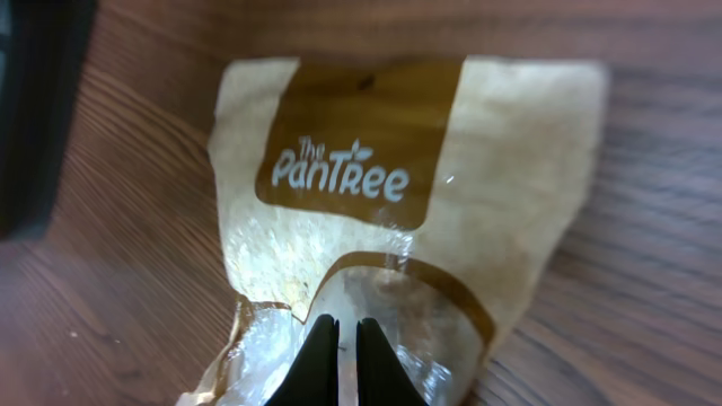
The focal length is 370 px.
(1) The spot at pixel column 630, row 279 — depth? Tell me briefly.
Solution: Approximately 11.1 cm.
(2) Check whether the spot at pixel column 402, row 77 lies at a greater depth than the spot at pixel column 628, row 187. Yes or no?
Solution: Yes.
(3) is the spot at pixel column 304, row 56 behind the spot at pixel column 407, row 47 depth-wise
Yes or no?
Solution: Yes.
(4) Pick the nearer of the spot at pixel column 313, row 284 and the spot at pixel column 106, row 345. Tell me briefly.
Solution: The spot at pixel column 313, row 284 is closest.
